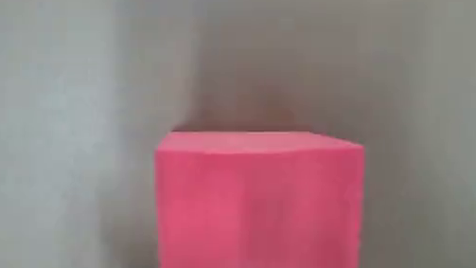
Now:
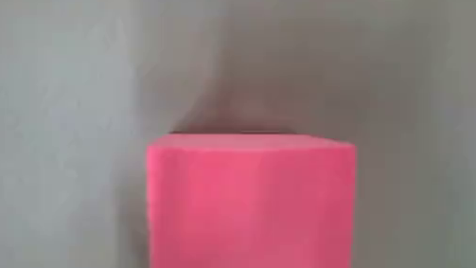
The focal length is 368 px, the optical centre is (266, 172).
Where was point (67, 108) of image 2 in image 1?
out of view
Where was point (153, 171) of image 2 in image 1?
moved
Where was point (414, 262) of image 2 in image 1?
out of view
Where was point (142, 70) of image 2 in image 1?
out of view
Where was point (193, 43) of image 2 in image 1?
out of view
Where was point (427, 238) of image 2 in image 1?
out of view
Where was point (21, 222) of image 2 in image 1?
out of view
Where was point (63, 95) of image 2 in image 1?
out of view
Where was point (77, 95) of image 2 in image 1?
out of view
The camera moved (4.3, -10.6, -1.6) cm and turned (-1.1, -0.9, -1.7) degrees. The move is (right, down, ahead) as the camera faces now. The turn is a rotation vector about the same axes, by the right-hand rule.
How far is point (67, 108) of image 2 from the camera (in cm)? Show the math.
In image 1: out of view, so can't triangulate
Depth ≈ 14.7 cm
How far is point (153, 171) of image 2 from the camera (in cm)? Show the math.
In image 1: it moved, so can't triangulate
Depth ≈ 9.5 cm
